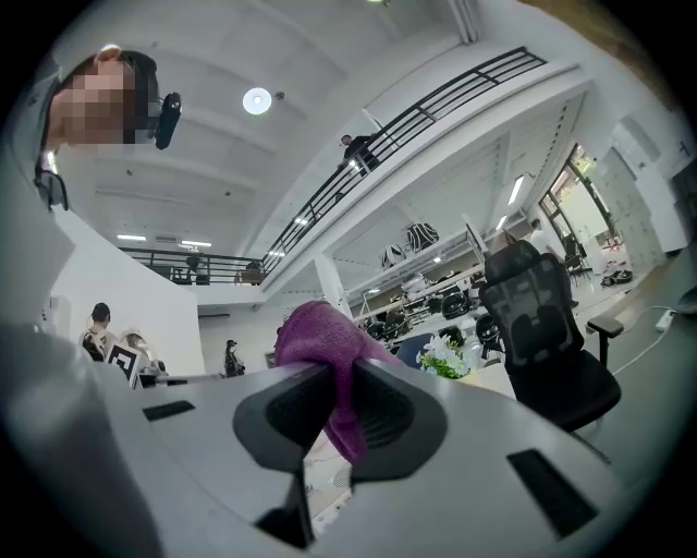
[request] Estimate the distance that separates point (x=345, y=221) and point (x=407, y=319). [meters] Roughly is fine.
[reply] Close to 1.65 m.
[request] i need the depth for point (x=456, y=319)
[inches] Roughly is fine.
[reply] 61 in from the camera.
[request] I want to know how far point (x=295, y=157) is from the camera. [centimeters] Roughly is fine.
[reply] Estimated at 383 cm.
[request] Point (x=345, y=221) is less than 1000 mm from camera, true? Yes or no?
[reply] no
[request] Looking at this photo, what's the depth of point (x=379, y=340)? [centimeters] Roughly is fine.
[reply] Approximately 219 cm.
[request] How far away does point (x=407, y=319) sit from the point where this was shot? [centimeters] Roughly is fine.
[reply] I'd say 205 cm.
